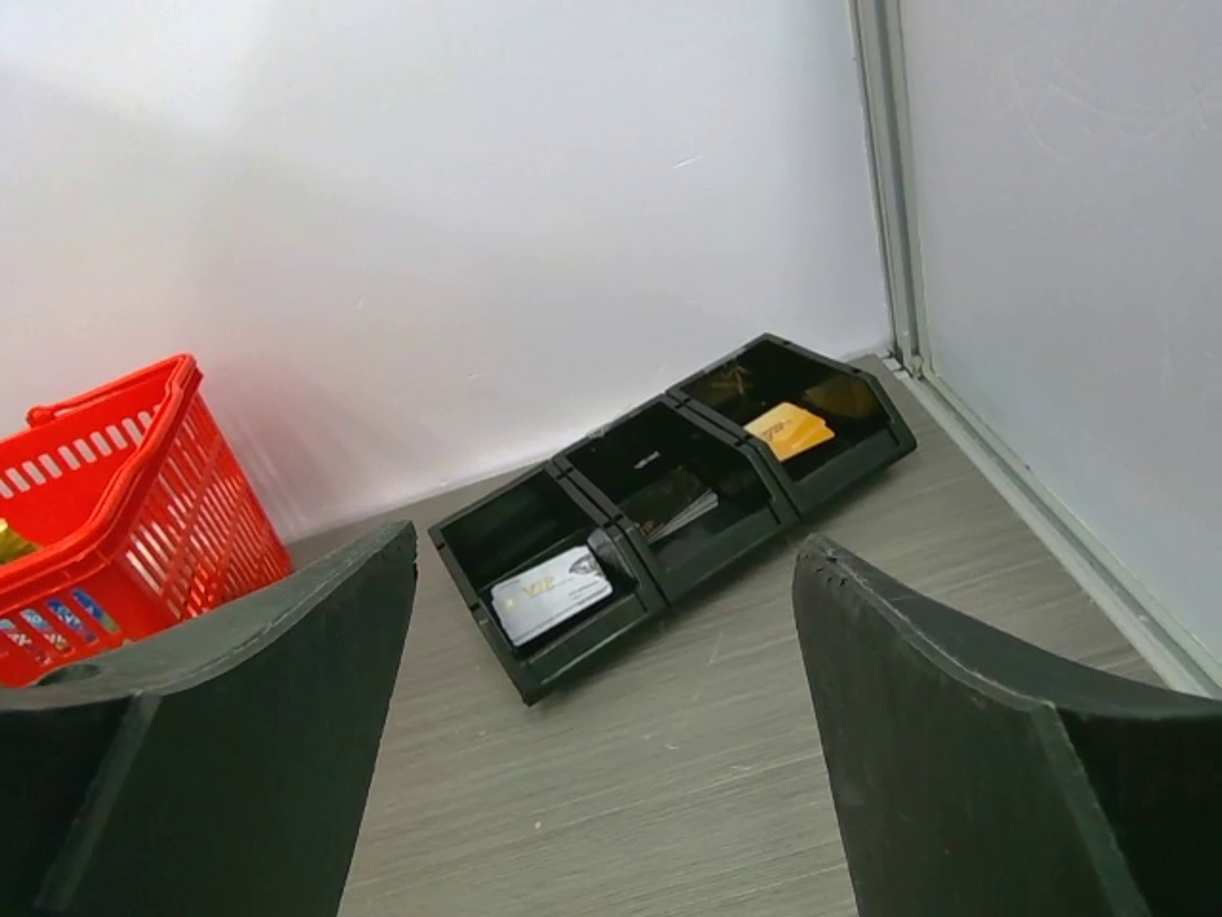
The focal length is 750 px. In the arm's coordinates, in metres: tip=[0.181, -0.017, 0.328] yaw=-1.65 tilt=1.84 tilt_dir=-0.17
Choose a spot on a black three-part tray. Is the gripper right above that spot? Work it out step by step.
Black three-part tray: at (594, 640)
Spot straight below the gripper: below the picture
Offset right in the picture ≈ -0.108 m
Offset up in the picture ≈ 0.248 m
Picture right, in the arm's axes = (cos(yaw), sin(yaw)) = (cos(-1.65), sin(-1.65)) = (-0.079, -0.997)
Picture up, in the arm's axes = (-sin(yaw), cos(yaw)) = (0.997, -0.079)
Move = offset right × picture right + offset up × picture up = -0.108 × (-0.079, -0.997) + 0.248 × (0.997, -0.079) = (0.256, 0.088) m
New position = tip + move = (0.181, -0.017) + (0.256, 0.088) = (0.437, 0.071) m
Length of the move = √(0.256² + 0.088²) = 0.271 m
Lined up (within 0.02 m)? 0.271 ≥ 0.02, so no
